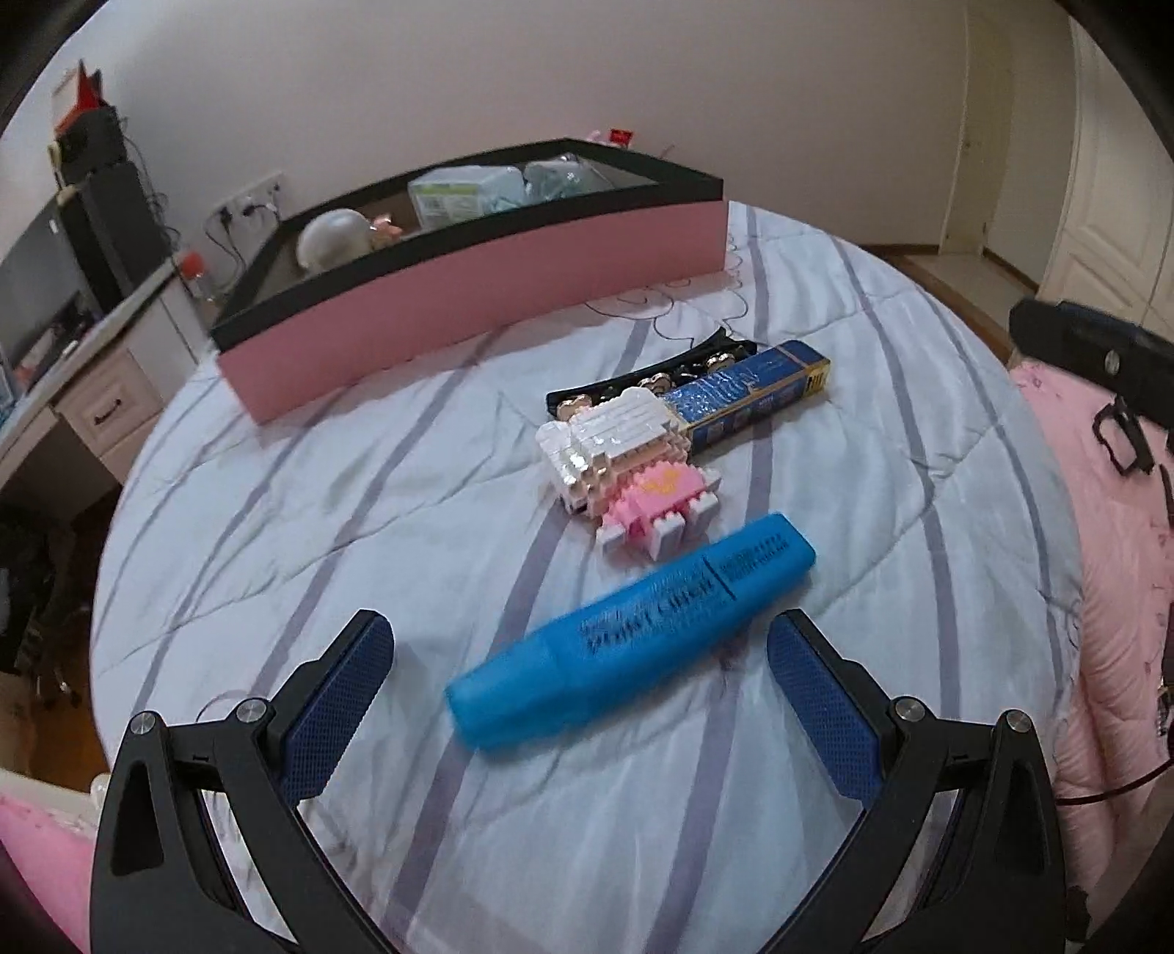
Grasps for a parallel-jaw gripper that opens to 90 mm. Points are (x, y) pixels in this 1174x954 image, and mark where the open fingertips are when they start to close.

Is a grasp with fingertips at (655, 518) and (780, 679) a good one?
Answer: No

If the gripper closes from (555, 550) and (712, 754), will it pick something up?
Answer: Yes

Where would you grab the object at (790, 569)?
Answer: [[609, 575], [668, 710]]

